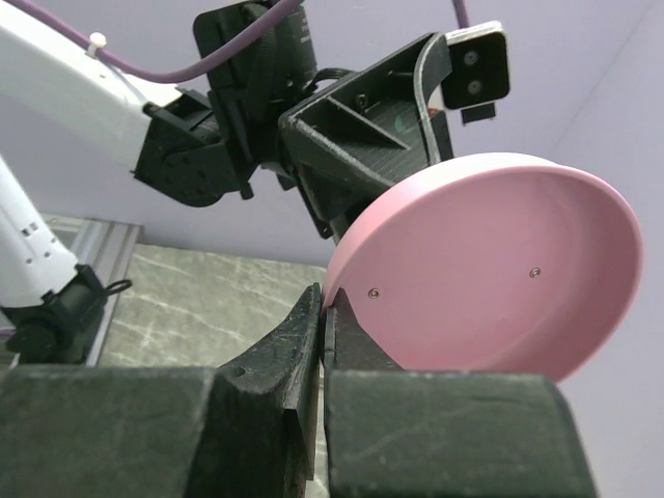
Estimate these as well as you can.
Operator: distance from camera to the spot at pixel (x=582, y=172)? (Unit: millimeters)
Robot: 119 millimeters
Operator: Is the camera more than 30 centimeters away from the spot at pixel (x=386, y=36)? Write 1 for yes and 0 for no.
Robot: 1
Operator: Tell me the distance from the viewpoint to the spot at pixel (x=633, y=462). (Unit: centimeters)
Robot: 57.1 centimeters
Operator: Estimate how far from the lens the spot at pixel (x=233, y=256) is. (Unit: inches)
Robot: 30.1 inches
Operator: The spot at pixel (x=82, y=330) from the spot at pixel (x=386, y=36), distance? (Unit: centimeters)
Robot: 56.4 centimeters
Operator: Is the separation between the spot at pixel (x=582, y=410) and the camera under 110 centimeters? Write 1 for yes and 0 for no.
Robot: 1
